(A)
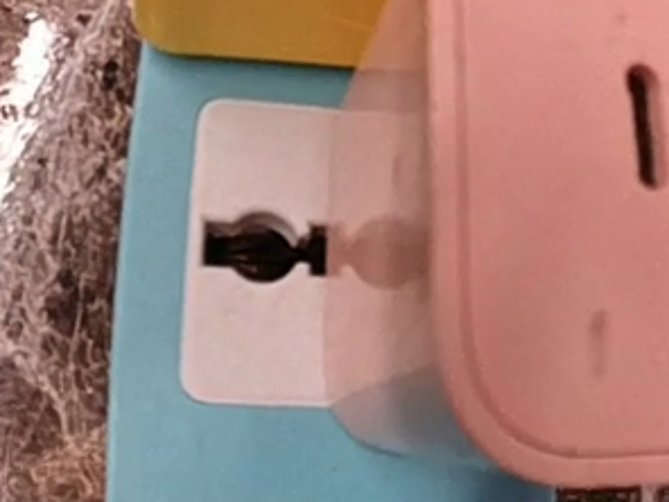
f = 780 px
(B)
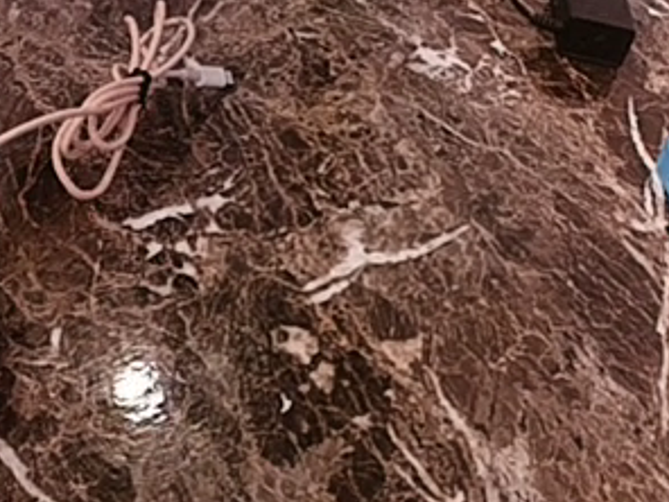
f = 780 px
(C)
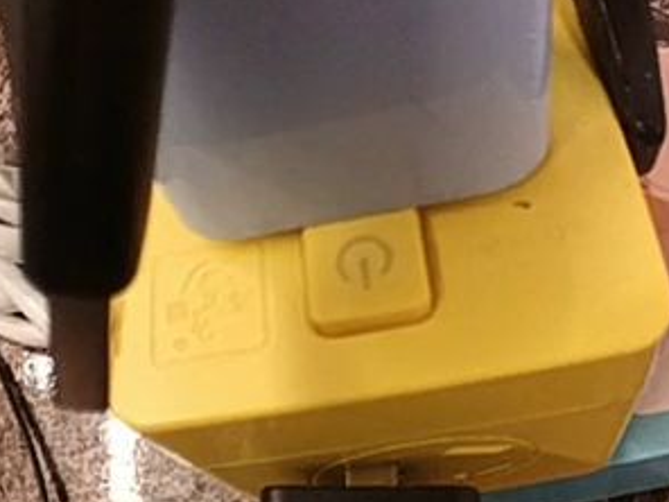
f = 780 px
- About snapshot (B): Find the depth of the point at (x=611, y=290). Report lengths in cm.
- 28.5 cm
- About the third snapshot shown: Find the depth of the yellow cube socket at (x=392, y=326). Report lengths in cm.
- 7.4 cm
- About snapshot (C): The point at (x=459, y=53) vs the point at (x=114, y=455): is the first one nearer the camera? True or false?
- true
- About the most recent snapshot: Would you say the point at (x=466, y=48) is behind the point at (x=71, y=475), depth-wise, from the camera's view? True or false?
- false
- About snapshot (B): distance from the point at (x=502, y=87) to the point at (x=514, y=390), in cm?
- 15.1 cm
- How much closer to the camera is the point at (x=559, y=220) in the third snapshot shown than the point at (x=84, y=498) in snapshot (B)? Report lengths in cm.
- 14.7 cm
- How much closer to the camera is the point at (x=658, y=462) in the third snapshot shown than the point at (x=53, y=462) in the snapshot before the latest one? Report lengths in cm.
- 10.4 cm
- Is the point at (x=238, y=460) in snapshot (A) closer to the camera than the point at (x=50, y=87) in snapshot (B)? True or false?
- true
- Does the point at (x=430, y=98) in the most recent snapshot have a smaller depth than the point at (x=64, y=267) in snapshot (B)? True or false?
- true
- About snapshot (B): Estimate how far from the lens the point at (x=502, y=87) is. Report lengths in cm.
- 34.4 cm
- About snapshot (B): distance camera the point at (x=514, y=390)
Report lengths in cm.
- 25.7 cm
